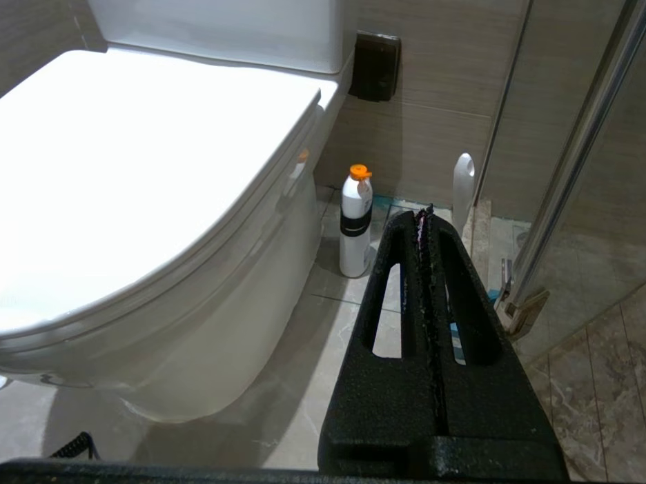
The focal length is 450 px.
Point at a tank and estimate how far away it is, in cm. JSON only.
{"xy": [281, 33], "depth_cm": 67.9}
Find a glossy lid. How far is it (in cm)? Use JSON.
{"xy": [103, 167], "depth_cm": 49.3}
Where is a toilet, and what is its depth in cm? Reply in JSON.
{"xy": [125, 216], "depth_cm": 44.3}
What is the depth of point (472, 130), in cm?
95.4
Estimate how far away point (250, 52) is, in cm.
70.8
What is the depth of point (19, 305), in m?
0.373
